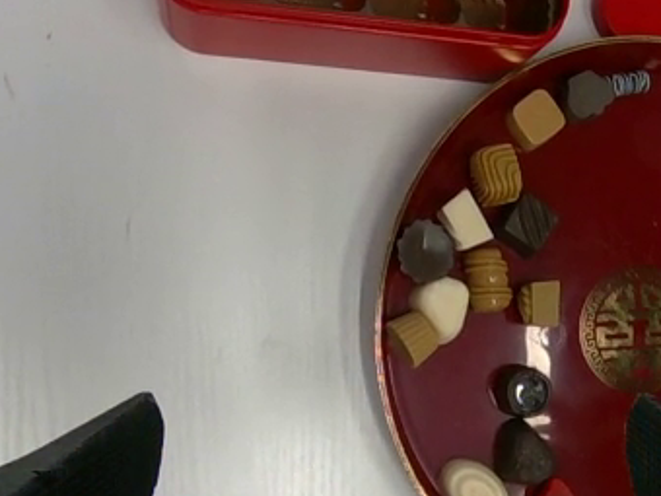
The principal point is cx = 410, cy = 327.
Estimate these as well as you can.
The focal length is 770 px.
Using camera axes x right, y down, z forward, what displacement in centimetres would take the gripper's fingertips to the gold emblem?
(12.7, -1.8, 26.7)
